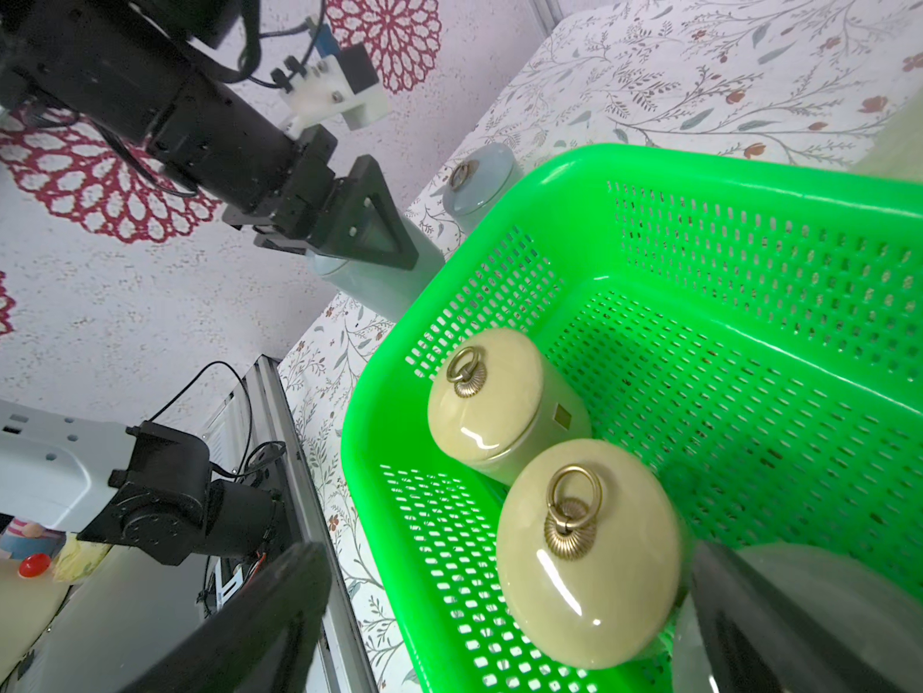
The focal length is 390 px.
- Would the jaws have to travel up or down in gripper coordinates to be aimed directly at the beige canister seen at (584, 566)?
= down
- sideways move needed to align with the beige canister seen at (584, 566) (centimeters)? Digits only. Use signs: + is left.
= -2.8
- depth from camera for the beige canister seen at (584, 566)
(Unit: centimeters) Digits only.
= 15.1
